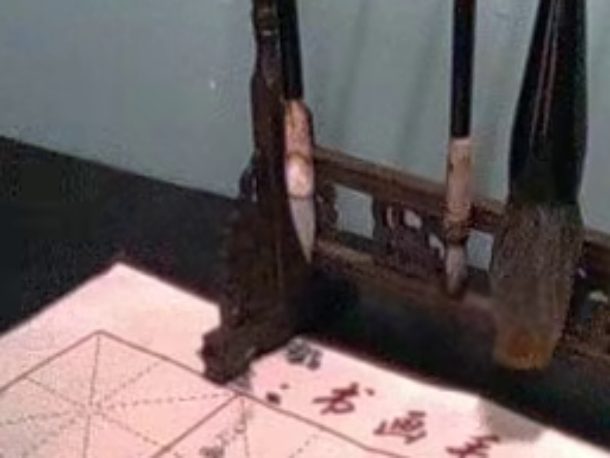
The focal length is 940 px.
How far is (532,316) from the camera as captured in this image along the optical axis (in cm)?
32.8

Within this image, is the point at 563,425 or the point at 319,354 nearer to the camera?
the point at 563,425

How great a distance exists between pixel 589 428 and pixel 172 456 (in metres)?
0.180

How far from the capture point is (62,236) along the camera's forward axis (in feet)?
1.959

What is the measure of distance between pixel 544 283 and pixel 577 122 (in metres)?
0.056

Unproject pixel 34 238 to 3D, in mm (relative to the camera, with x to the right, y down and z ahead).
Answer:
(-169, 7, 597)

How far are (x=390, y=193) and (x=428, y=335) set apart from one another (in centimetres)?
10.2

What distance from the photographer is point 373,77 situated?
0.524 metres

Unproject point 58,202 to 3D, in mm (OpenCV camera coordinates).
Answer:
(-165, -16, 641)

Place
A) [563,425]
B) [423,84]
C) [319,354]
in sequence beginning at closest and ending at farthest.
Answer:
[563,425] → [319,354] → [423,84]

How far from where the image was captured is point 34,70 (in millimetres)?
711

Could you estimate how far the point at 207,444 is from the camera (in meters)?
0.406

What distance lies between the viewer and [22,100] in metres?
0.736

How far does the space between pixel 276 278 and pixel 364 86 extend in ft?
0.450

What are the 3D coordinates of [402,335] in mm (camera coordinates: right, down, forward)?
(49, 54, 464)

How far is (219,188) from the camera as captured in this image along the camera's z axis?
63.4 cm

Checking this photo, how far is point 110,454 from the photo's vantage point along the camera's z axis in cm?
40.4

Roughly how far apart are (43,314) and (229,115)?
17.5cm

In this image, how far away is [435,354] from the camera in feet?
1.472

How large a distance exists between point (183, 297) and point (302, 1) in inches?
6.98

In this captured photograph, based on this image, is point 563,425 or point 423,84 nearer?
point 563,425

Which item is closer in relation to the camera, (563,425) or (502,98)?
(563,425)

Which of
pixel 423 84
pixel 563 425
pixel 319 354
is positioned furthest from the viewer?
pixel 423 84
